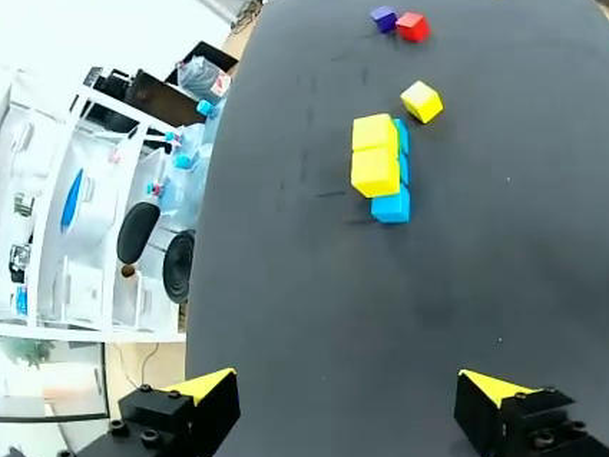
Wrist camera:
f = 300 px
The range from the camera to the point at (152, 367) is 1814 millimeters.
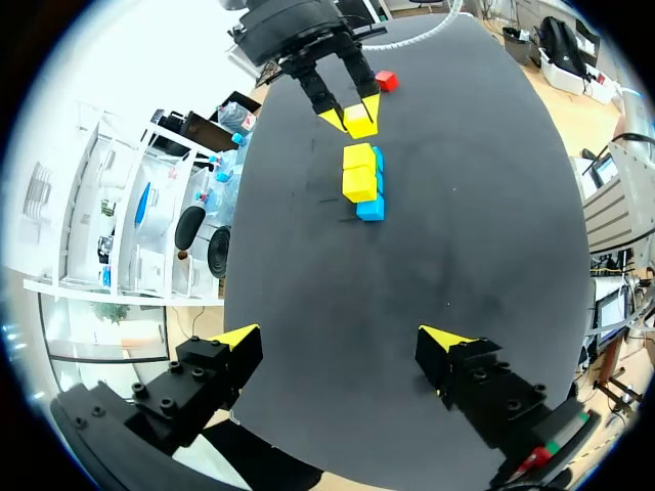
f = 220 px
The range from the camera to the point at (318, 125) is 387 millimeters.
